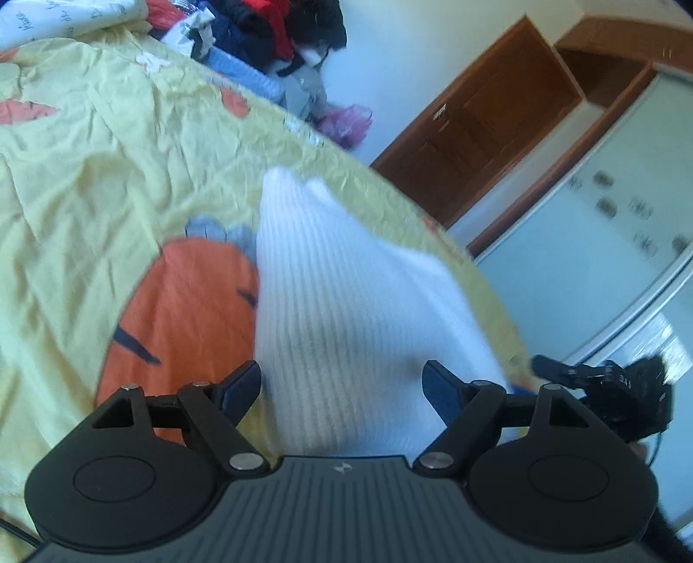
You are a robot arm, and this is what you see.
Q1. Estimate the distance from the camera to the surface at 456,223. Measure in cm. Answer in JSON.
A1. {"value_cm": 294.8}

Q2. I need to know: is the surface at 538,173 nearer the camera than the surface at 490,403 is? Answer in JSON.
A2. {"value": false}

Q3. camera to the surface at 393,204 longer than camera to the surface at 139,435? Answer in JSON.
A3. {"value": true}

